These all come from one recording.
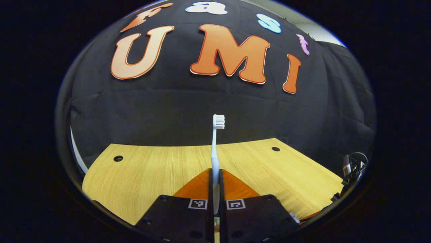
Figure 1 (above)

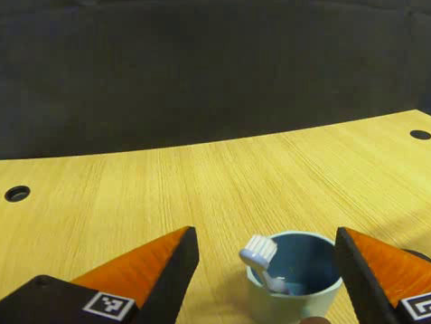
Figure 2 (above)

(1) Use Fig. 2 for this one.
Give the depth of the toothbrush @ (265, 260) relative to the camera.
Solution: 5.7 inches
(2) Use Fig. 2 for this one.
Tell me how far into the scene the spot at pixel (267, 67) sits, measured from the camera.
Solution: 21.3 inches
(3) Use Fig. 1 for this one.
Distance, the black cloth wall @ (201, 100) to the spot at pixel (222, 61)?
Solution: 9.8 inches
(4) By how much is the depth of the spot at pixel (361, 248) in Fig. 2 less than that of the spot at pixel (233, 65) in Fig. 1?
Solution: 13.1 inches
